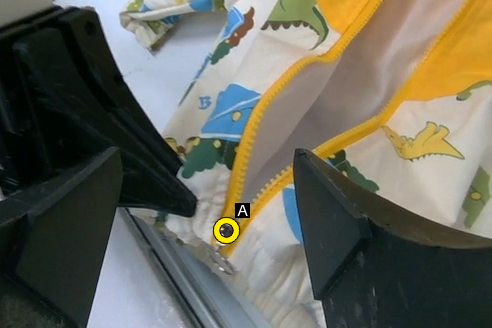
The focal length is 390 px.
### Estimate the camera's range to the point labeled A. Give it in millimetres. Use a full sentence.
The point labeled A lies at roughly 206 mm from the camera.

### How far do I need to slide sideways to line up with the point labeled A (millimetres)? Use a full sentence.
In the left-right direction, the point labeled A is displaced from the claw by 9 mm to the right.

